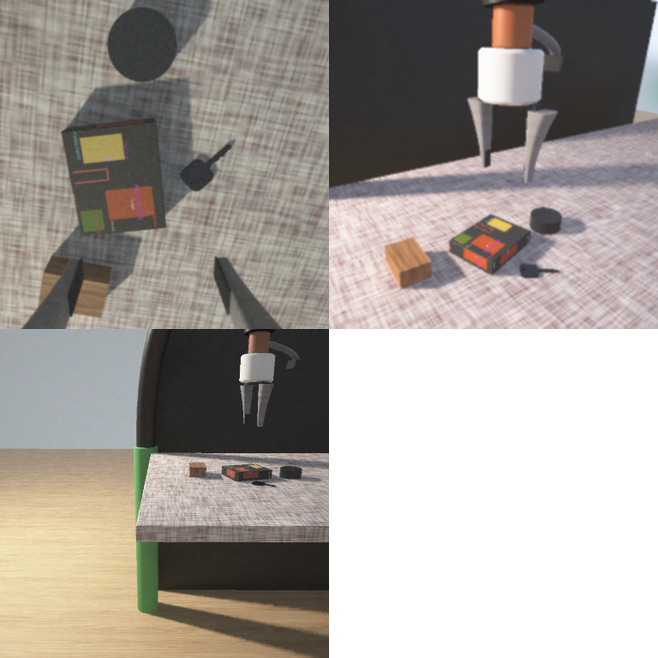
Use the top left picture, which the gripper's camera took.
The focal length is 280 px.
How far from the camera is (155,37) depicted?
0.720 feet

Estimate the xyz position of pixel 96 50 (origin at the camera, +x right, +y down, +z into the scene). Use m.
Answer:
(-0.059, -0.099, 0.239)

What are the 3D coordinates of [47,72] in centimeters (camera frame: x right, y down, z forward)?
(-10.4, -8.2, 24.1)

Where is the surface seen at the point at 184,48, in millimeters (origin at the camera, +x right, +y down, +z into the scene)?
(16, -101, 246)

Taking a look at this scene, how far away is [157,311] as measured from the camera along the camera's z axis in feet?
1.074

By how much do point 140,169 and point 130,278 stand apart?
0.447 ft

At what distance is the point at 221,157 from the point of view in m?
0.278

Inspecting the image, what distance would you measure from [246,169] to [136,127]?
119mm

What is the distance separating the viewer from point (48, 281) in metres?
0.273

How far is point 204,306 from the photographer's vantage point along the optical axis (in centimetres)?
33.0

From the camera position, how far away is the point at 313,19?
0.249m

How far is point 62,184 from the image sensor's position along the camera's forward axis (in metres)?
0.273

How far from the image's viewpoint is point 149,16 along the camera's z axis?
0.215 metres

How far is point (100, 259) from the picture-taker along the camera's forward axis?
30.1 centimetres
